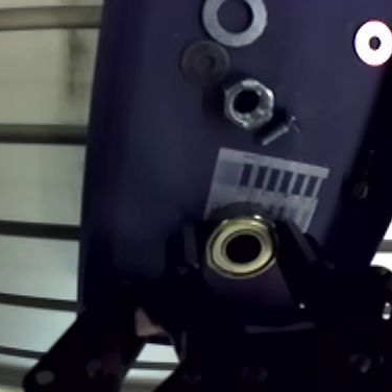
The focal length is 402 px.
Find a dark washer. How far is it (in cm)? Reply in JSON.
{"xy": [204, 59], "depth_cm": 14.2}
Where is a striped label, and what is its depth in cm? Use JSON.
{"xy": [267, 186], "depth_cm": 16.9}
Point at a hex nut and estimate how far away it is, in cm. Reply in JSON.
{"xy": [248, 102], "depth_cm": 14.5}
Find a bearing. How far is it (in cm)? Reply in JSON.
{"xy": [243, 247], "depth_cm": 17.7}
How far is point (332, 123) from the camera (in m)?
0.154
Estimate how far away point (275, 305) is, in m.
0.201
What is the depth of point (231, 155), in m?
0.162
